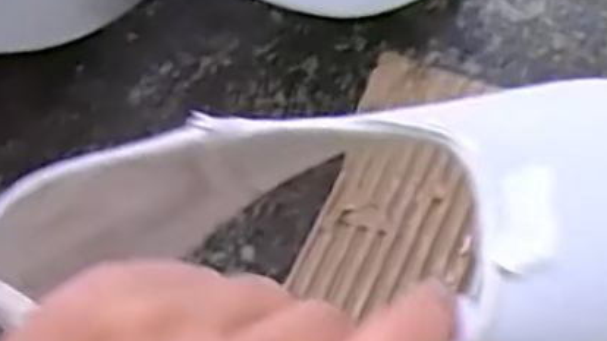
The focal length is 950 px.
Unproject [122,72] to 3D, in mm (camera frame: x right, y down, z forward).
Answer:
(-80, -45, 445)

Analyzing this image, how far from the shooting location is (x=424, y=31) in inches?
16.40

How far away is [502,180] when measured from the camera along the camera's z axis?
22.1 cm

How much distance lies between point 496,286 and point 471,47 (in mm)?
219

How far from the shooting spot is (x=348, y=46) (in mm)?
426

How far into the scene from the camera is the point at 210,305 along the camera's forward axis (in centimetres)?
19.4

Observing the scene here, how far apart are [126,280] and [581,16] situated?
0.889ft

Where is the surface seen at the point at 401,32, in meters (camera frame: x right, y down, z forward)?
(0.043, -0.061, 0.418)

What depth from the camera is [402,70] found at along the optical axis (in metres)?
0.403

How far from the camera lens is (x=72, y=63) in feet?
1.481

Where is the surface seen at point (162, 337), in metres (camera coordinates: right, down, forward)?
(-0.024, 0.029, 0.178)

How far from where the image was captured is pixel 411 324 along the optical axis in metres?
0.200

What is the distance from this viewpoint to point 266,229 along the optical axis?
39.2cm

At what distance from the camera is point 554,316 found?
0.204 m
